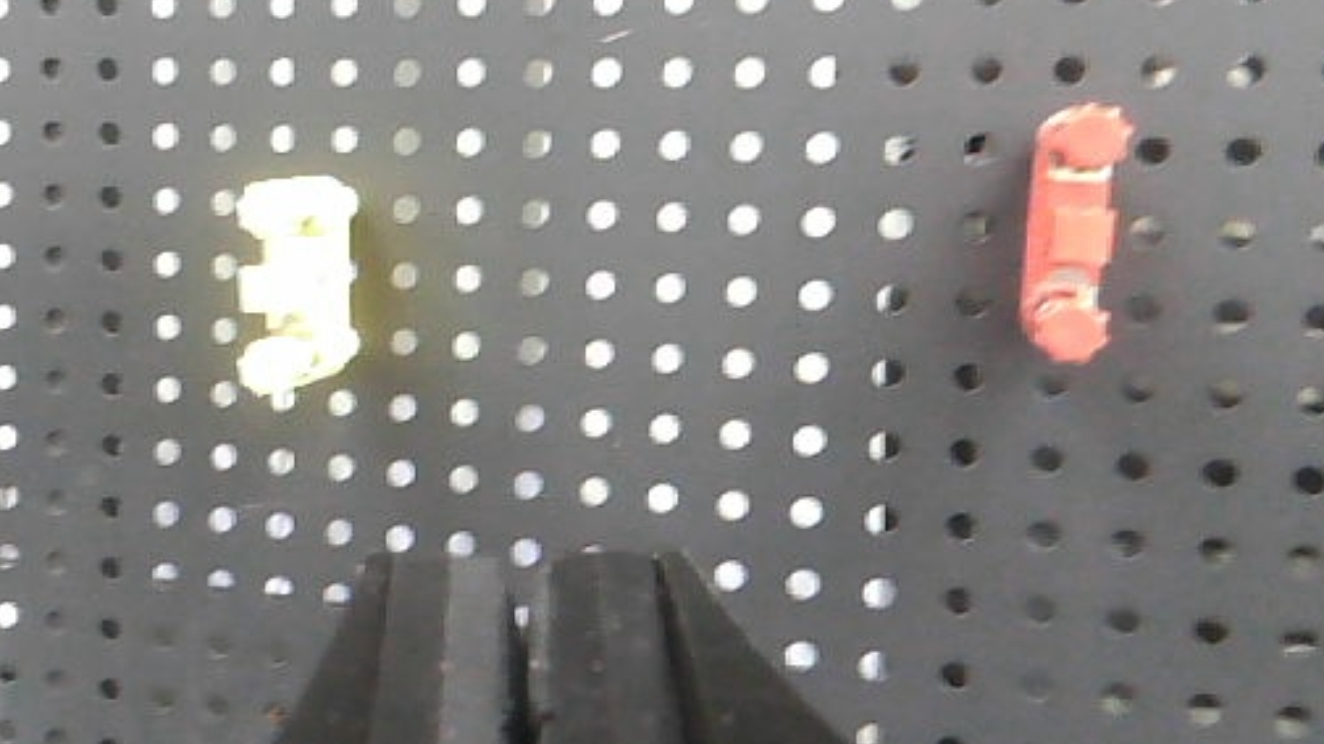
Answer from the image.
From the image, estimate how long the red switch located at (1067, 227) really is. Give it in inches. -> 2.0
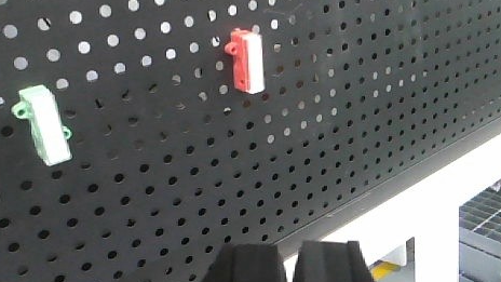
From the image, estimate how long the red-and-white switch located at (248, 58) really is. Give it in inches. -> 1.6
